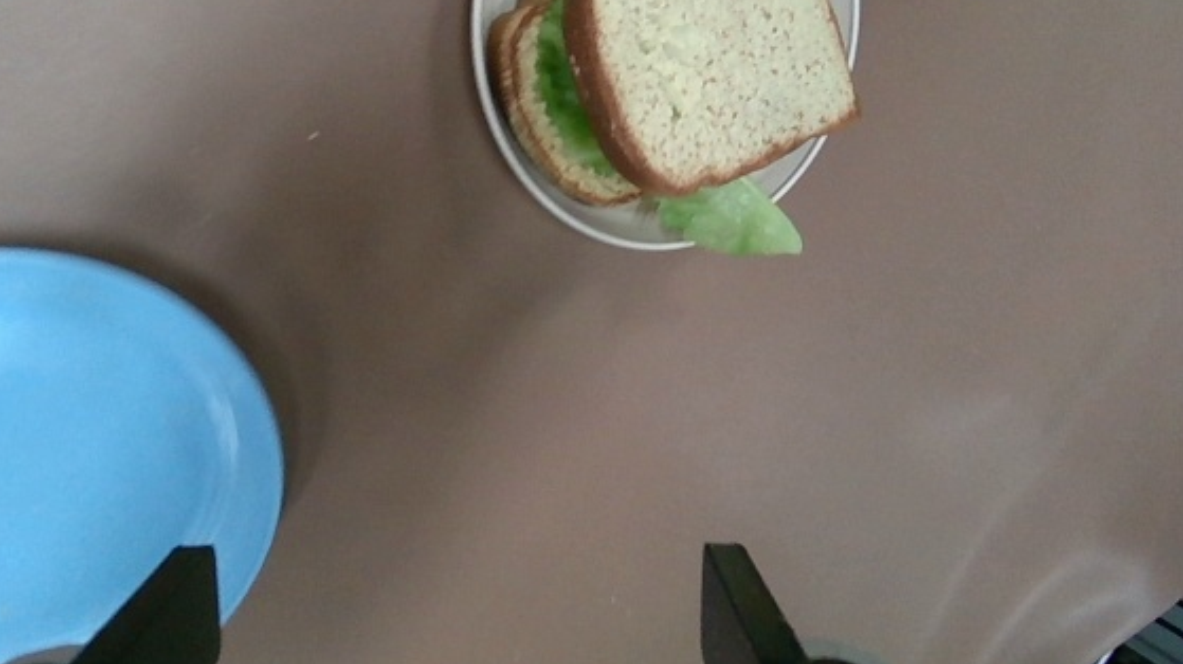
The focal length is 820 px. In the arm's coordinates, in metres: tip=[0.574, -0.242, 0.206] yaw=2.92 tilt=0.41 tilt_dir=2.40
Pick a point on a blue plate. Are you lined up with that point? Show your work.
Blue plate: at (45, 423)
Spot straight below the gripper: (316, 272)
Error right in the picture ≈ -0.110 m
Error up in the picture ≈ -0.044 m
Picture right, in the arm's axes = (cos(yaw), sin(yaw)) = (cos(2.92), sin(2.92)) = (-0.976, 0.220)
Picture up, in the arm's axes = (-sin(yaw), cos(yaw)) = (-0.220, -0.976)
Move = error right × picture right + error up × picture up = -0.110 × (-0.976, 0.220) + (-0.044) × (-0.220, -0.976) = (0.117, 0.019) m
Goal = tip + move = (0.574, -0.242) + (0.117, 0.019) = (0.691, -0.223) m
Length of the move = √(0.117² + 0.019²) = 0.119 m
Lined up (within 0.02 m)? 0.119 ≥ 0.02, so no
